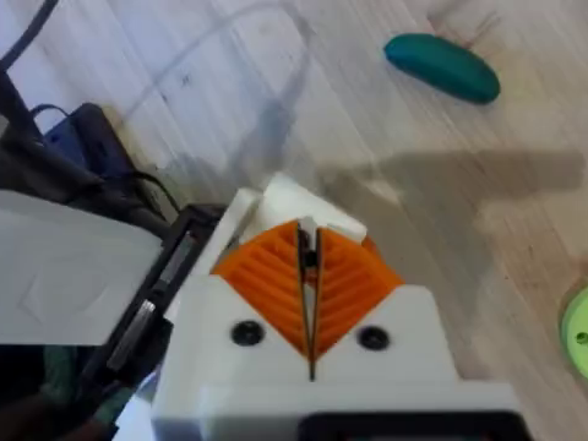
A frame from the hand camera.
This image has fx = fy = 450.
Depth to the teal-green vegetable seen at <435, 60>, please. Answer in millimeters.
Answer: 326 mm.
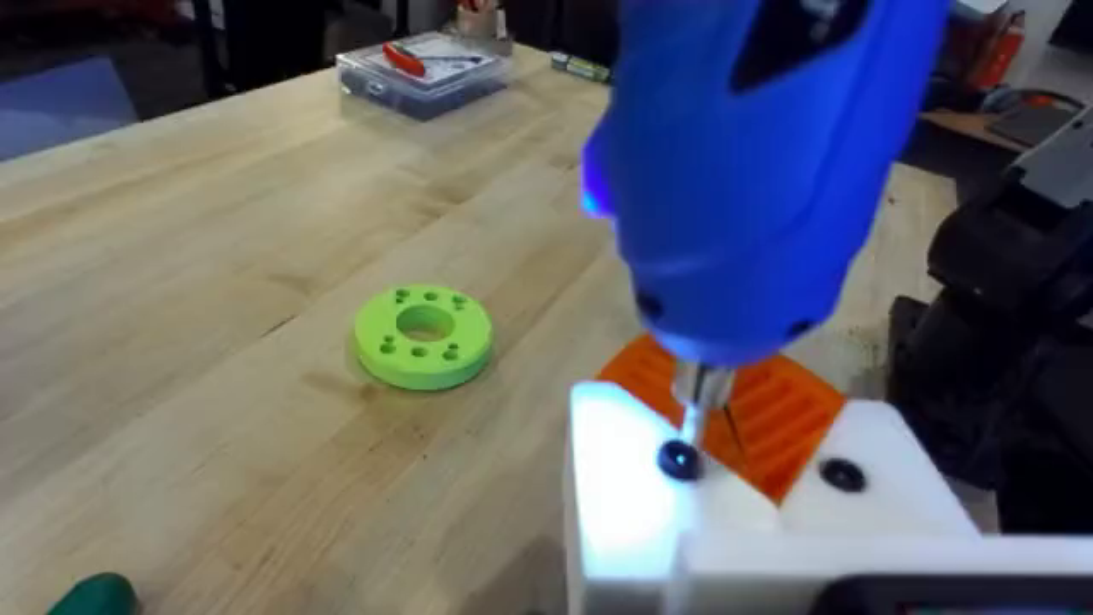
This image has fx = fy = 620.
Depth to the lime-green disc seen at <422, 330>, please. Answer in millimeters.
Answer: 416 mm.
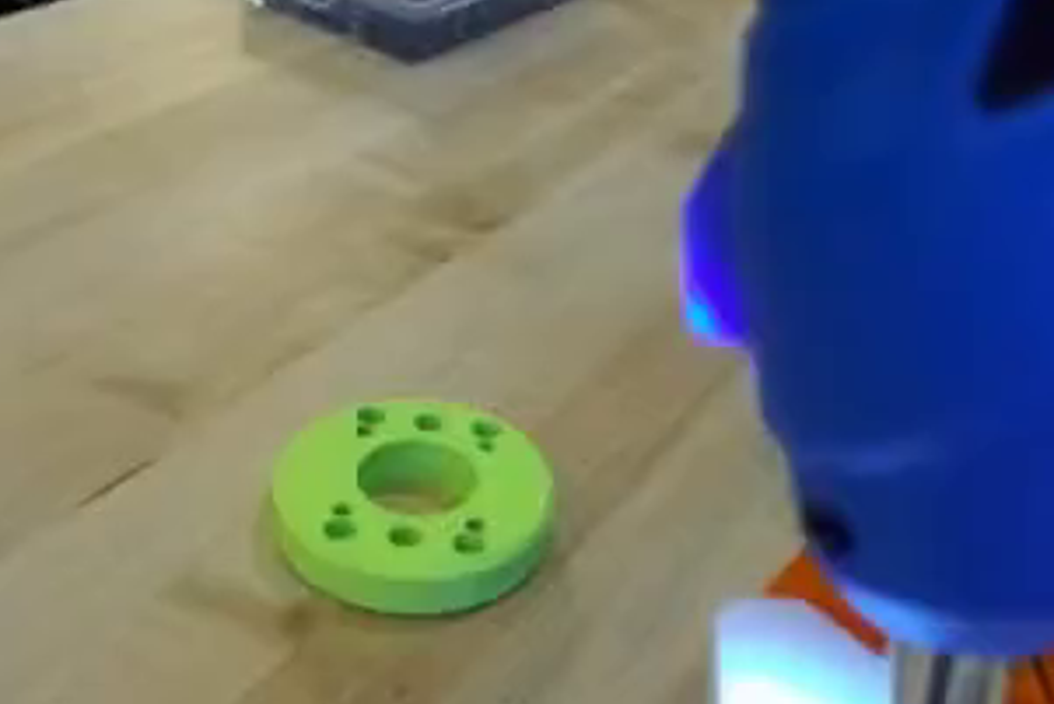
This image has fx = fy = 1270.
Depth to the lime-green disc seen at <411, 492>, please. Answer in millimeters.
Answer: 415 mm.
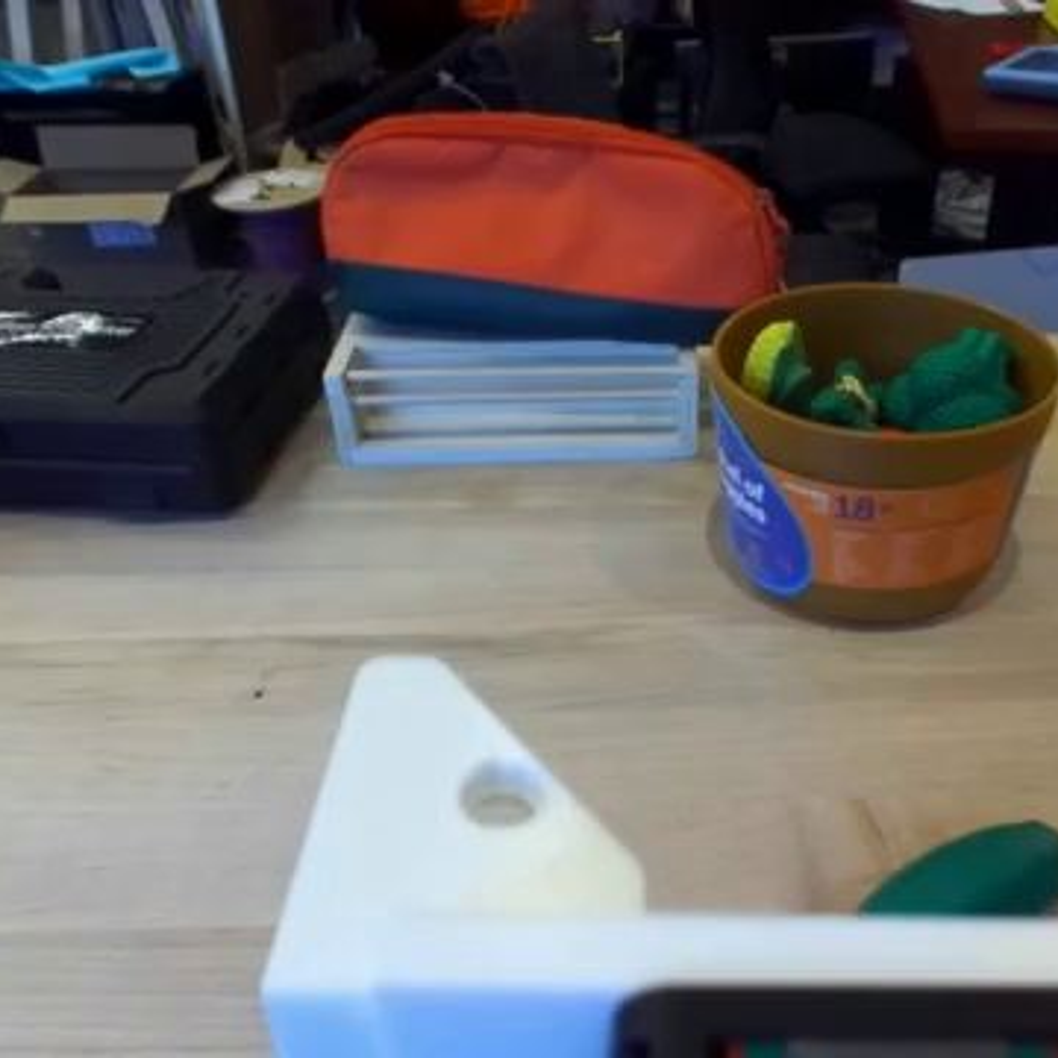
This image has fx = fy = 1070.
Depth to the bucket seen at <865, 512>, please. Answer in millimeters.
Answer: 404 mm.
